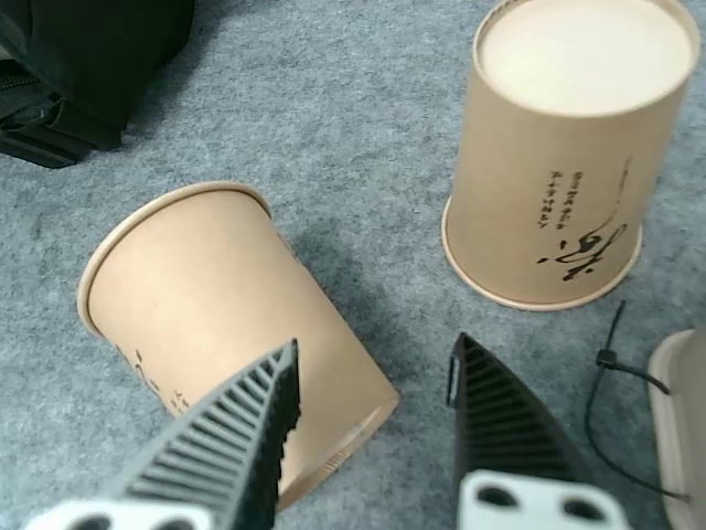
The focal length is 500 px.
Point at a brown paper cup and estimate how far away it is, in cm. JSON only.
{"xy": [194, 286], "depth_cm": 15.8}
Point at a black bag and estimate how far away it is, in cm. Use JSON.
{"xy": [82, 57], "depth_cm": 27.8}
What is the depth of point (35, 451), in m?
0.213
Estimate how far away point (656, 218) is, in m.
0.207
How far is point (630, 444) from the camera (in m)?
0.173
